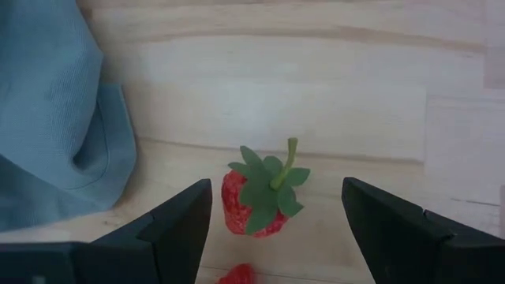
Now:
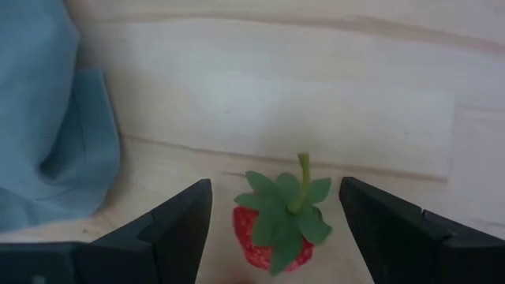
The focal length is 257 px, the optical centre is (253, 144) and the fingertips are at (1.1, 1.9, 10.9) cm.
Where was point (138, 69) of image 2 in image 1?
[152, 80]
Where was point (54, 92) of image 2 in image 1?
[84, 101]
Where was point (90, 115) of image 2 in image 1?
[111, 120]
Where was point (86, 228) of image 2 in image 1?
[106, 220]
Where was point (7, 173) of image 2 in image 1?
[47, 165]
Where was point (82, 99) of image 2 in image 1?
[104, 108]
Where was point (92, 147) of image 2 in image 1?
[113, 146]
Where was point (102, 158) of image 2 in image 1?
[121, 157]
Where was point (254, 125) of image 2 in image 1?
[251, 123]
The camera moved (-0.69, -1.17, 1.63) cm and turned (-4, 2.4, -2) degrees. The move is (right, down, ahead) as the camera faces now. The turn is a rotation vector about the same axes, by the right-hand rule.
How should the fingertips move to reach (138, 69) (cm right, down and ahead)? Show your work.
Same point in image 1: (152, 80)
Lens distortion: small, but the shift is too small to rely on once the turn is undone
Depth ≈ 12.2 cm
Right of the camera = (x - centre x) × depth / focal length = (138 - 253) × 12.2 / 257 = -5.5 cm
Down from the camera = (y - centre y) × depth / focal length = (69 - 144) × 12.2 / 257 = -3.6 cm
From the fingertips = (right, down, depth) - fingertips = (-5.5, -3.6, 12.2) - (1.1, 1.9, 10.9) = (-6.6, -5.5, 1.3) cm
Between the fingers? no
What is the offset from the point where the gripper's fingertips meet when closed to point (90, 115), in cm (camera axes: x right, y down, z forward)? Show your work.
Same point in image 1: (111, 120)
Lens distortion: small
With the camera's turn undone = (111, 120) rotated by (4, -2.4, 2) degrees = (96, 96)
Parallax in y = 96 - 115 = -19 px
Pixels from centre = 96 - 144 = -48 px
Depth = (focal length × move down - pixels from centre × move ahead) / parallax = (257 × (-1.17) - (-48) × 1.63) / (-19) = (-300.69 - (-78.24)) / (-19) = -222.45 / (-19) = 11.7 cm
Right of the camera = (x - centre x) × depth / focal length = (90 - 253) × 11.7 / 257 = -7.4 cm
Down from the camera = (y - centre y) × depth / focal length = (115 - 144) × 11.7 / 257 = -1.3 cm
From the fingertips = (right, down, depth) - fingertips = (-7.4, -1.3, 11.7) - (1.1, 1.9, 10.9) = (-8.5, -3.2, 0.8) cm
Between the fingers? no
